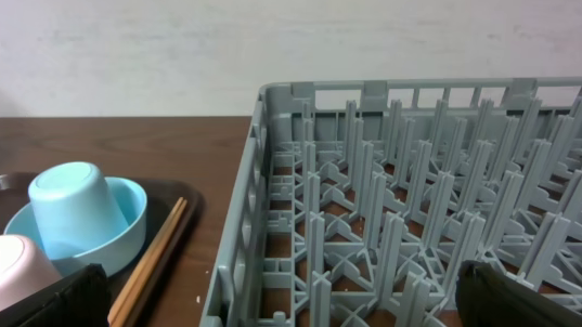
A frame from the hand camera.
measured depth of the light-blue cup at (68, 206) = 28.2 cm
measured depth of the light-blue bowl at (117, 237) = 29.5 cm
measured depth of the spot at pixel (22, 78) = 59.3 cm
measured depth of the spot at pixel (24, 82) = 59.6 cm
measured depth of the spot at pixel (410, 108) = 45.7 cm
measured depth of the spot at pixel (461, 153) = 43.9 cm
